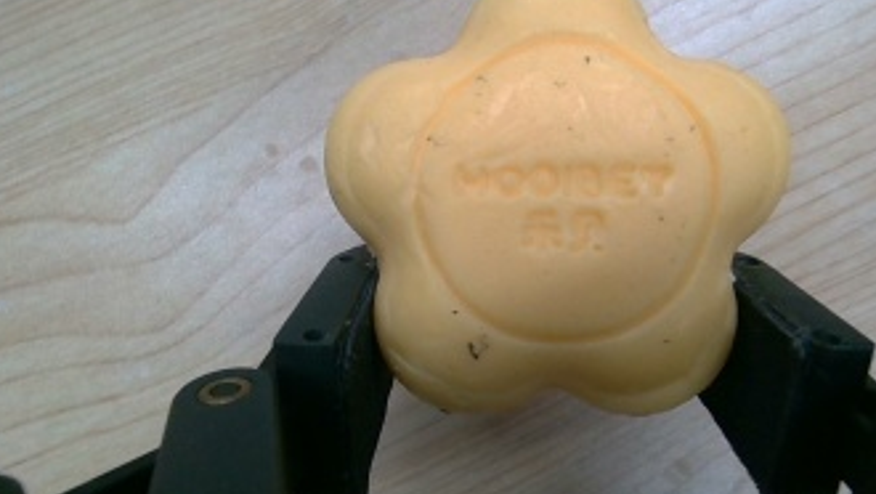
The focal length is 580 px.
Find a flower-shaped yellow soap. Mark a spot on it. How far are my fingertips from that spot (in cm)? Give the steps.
Where the fingertips would meet: at (534, 289), depth ≈ 11.2 cm
Flower-shaped yellow soap: at (558, 160), depth ≈ 6.3 cm
Forward = object depth − fingertip depth = 6.3 − 11.2 = -4.9 cm
Right of the fingertips ≈ -0.2 cm
Down from the fingertips ≈ -1.5 cm
Distance = √(forward² + right² + down²) = √((-4.9)² + (-0.2)² + (-1.5)²) = 5.1 cm
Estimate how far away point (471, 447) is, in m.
0.13
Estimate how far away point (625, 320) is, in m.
0.07
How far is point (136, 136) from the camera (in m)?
0.12
